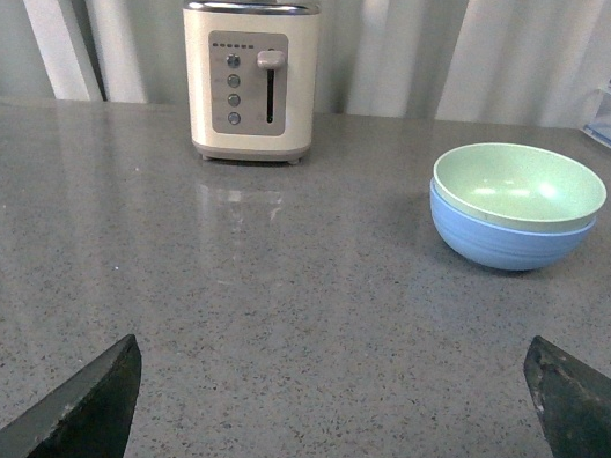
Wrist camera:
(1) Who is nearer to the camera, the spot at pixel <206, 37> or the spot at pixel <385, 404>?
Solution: spot at pixel <385, 404>
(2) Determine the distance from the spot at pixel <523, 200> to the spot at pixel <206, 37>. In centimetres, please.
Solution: 36.0
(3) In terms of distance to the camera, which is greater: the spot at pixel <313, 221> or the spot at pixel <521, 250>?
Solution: spot at pixel <313, 221>
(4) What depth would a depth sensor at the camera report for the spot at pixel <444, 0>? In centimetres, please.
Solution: 72.9
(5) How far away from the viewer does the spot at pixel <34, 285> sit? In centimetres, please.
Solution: 34.6
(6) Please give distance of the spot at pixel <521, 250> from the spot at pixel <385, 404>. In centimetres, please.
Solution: 17.1
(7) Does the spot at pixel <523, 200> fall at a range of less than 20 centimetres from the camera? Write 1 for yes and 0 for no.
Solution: 0
